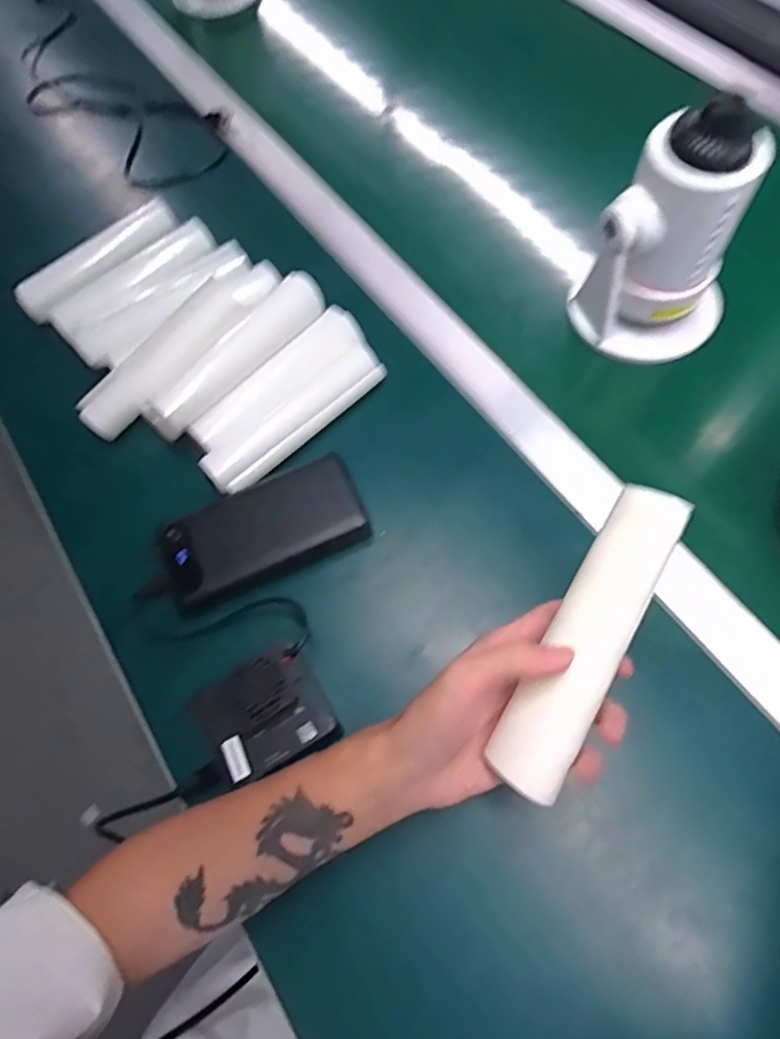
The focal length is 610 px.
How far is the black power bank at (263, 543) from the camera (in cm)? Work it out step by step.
Endpoints: (161, 574), (357, 491)
Real size ≈ 16.3 cm
Size in the image = √((357 - 161)² + (574 - 491)²) = 213 px
Distance from the camera = focal length · real size / size in the image = 610 · 16.3 / 213 = 46.7 cm
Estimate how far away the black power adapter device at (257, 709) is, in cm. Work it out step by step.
Endpoints: (209, 744), (321, 688)
Real size ≈ 8.2 cm
Size in the image = √((321 - 209)² + (744 - 688)²) = 125 px
Distance from the camera = focal length · real size / size in the image = 610 · 8.2 / 125 = 40.0 cm
